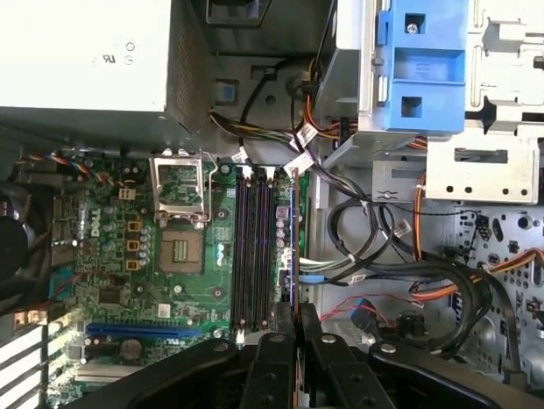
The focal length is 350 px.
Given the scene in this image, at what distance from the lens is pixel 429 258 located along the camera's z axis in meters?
0.30

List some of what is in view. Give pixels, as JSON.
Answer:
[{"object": "ram", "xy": [294, 242]}]

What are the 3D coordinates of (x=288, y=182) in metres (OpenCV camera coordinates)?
(0.016, -0.020, 0.327)

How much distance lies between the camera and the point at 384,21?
0.18m

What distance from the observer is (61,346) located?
1.083 feet

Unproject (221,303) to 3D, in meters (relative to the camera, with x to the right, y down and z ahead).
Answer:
(-0.048, 0.094, 0.329)

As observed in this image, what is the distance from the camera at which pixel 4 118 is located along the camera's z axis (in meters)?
0.22

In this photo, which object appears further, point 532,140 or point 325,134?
point 325,134

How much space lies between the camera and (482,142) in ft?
0.61

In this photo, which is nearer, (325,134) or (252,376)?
(252,376)

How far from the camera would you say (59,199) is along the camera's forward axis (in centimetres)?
32.7

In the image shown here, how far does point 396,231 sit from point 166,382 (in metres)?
0.28

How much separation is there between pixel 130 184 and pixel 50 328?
16.0 cm

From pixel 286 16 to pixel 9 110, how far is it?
19.4 centimetres

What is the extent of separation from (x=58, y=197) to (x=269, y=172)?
20.5cm

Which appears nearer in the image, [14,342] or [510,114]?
[510,114]

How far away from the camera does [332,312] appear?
338 mm

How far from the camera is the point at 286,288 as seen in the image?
0.33 m
